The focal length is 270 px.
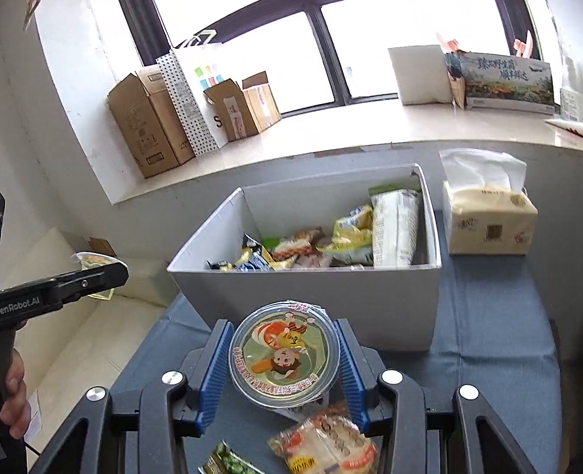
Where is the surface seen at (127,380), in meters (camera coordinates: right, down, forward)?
(-0.249, 0.213, 0.305)

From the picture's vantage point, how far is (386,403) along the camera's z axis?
0.063 m

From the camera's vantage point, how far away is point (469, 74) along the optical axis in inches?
18.34

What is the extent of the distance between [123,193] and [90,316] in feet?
2.091

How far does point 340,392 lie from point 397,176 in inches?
10.96

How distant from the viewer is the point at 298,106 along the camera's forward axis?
97.4 cm

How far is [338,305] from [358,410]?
165 millimetres

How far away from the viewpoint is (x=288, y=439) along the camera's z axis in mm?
188

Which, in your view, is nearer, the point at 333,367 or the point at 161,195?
the point at 333,367

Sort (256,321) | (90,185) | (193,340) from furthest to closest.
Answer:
(90,185), (193,340), (256,321)

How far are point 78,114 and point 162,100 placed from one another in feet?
1.082

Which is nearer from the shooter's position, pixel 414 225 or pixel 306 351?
pixel 306 351

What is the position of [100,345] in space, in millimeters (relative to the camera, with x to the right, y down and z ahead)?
(-730, 402, 764)

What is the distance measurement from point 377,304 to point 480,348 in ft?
0.455

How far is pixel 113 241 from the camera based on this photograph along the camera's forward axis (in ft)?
3.204

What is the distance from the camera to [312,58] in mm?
834

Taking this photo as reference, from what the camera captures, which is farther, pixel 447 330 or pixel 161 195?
pixel 161 195

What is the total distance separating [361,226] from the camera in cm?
33.9

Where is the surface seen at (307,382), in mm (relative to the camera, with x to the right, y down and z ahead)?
(7, 56, 92)

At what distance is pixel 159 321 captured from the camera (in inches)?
15.82

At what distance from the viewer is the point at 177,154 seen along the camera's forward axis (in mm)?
819

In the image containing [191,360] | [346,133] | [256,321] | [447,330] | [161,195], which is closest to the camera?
[191,360]

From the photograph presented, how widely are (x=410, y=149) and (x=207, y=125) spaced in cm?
65.1
